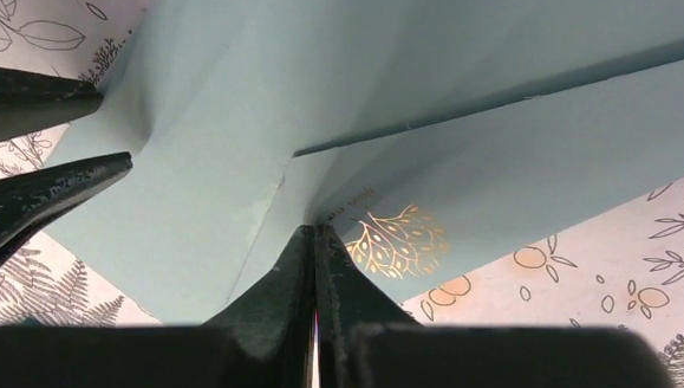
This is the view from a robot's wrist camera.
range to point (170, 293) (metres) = 0.194
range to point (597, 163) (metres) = 0.120
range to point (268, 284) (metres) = 0.096
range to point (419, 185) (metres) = 0.134
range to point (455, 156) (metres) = 0.126
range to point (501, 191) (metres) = 0.130
